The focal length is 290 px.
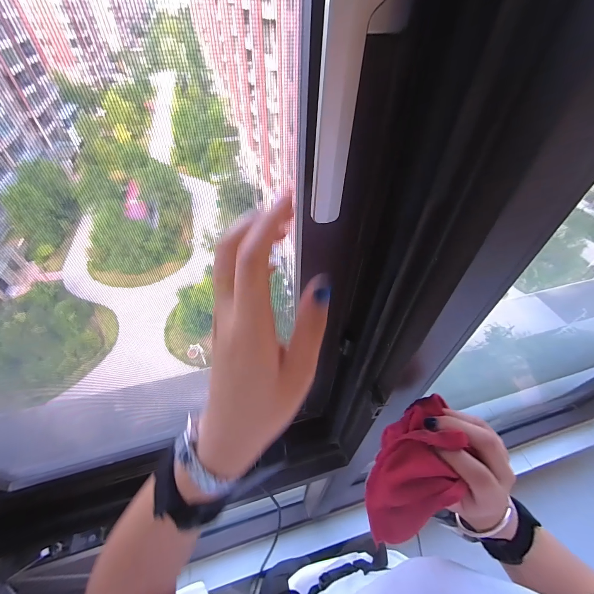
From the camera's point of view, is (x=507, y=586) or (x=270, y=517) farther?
(x=270, y=517)

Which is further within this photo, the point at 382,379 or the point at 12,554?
the point at 12,554

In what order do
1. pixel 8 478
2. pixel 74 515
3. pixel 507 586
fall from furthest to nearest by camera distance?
1. pixel 74 515
2. pixel 8 478
3. pixel 507 586

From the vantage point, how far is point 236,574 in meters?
1.06

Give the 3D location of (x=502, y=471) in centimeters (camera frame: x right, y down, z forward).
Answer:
(16.3, 13.9, 23.0)

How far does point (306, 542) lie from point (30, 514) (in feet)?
3.31

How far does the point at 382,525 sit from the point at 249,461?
160 millimetres

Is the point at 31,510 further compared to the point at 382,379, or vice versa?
the point at 31,510

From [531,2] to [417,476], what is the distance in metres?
0.28

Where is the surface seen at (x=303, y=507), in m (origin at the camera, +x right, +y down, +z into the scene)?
(0.027, 0.839, 1.151)

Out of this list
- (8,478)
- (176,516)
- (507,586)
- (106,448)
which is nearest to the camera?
(176,516)

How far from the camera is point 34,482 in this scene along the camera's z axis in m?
0.45

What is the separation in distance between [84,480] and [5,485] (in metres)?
0.10

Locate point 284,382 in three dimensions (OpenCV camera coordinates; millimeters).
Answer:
(-7, 46, 154)

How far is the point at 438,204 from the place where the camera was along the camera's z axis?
17.9 cm

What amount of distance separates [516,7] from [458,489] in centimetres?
28.5

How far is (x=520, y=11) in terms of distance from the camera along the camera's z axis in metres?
0.12

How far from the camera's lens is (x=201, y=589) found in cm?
100.3

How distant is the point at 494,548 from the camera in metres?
0.29

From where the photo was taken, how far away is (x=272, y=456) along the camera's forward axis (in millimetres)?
236

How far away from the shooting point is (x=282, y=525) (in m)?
1.12

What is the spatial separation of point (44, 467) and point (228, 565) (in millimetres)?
939

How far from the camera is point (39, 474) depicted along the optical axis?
0.46 metres
